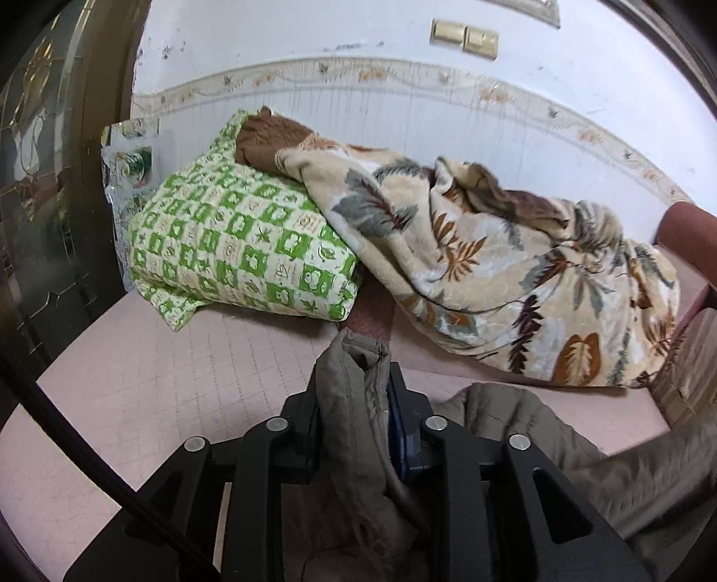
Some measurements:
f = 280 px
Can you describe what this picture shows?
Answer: A black gripper holds a dark grey-brown padded cloth in front of a pink seat with a green and white checked pillow and a leaf-patterned blanket on it.
Pick the farther one: point (390, 246) or the leaf-patterned blanket at (493, 251).
Answer: leaf-patterned blanket at (493, 251)
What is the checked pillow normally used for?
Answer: resting your head
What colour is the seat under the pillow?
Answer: pale pink
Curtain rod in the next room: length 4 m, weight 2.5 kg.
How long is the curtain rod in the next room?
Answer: The curtain rod is 4 m long.
